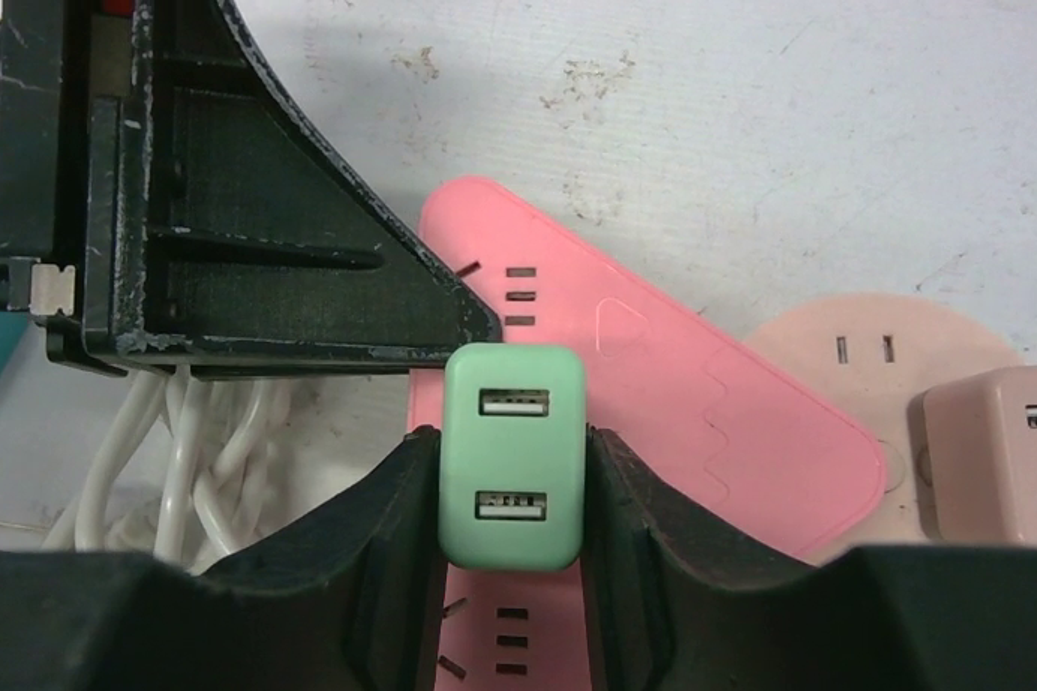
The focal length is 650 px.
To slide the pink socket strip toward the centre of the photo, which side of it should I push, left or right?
right

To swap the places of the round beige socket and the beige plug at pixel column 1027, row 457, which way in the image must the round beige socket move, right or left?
right

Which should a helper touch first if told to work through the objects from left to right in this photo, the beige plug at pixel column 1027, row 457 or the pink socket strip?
the pink socket strip

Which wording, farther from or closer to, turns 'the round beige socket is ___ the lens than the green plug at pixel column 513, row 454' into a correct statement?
farther from

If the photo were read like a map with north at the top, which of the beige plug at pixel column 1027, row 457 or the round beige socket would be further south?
the beige plug

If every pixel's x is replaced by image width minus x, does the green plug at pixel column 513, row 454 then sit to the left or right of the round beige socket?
right

